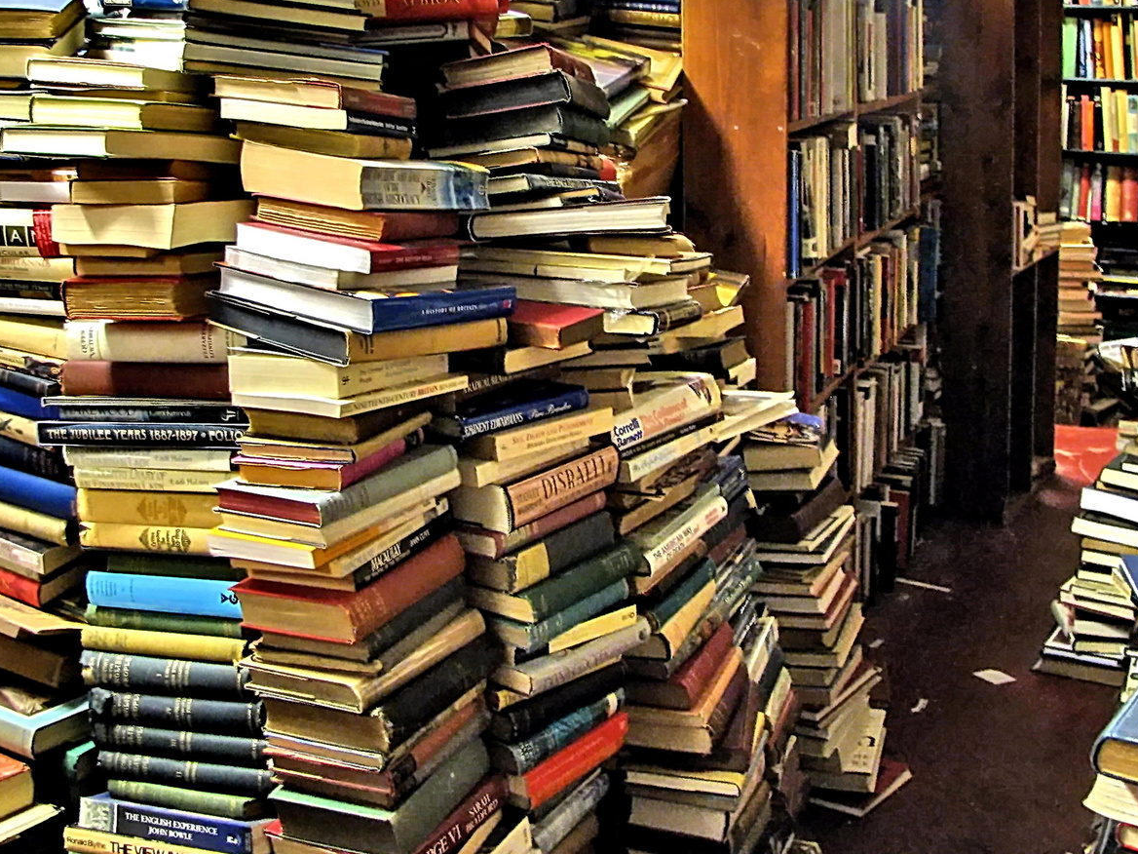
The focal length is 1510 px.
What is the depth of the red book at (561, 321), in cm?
225.2
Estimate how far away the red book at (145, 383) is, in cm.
222.3
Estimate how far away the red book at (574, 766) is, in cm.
227.9
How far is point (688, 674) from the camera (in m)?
2.420
